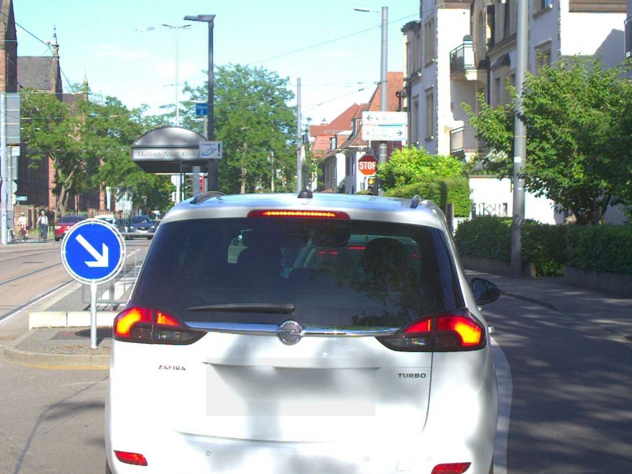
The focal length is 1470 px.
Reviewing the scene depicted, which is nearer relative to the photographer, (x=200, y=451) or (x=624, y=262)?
(x=200, y=451)

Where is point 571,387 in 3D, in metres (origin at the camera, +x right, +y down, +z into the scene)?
(2.39, 1.40, 13.80)

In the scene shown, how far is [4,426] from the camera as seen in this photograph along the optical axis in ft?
34.5

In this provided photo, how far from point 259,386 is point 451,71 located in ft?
203

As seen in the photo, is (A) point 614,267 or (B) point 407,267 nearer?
(B) point 407,267

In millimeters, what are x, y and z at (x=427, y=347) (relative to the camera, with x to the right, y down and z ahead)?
(466, 458, 6171)

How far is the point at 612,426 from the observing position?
11.3m

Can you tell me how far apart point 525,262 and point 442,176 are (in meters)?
22.5

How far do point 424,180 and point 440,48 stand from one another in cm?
1463

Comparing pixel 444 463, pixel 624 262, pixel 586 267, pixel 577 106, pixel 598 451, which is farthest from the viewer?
pixel 577 106

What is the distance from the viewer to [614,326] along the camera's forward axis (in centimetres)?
2120

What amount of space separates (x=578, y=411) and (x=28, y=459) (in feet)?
16.1

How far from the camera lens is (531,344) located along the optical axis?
59.4 ft

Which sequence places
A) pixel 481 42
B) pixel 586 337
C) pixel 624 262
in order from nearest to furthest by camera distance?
pixel 586 337, pixel 624 262, pixel 481 42

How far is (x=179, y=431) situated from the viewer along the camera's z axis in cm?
633

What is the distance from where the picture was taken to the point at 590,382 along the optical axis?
14132mm

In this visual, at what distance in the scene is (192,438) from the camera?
6.30 meters

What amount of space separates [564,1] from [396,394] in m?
46.2

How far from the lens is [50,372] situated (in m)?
14.6

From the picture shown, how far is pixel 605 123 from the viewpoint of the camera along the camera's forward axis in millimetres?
30145

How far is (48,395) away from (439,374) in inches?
264

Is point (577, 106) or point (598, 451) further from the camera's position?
point (577, 106)

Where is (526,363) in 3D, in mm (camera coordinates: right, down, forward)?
(2257, 1344, 15871)
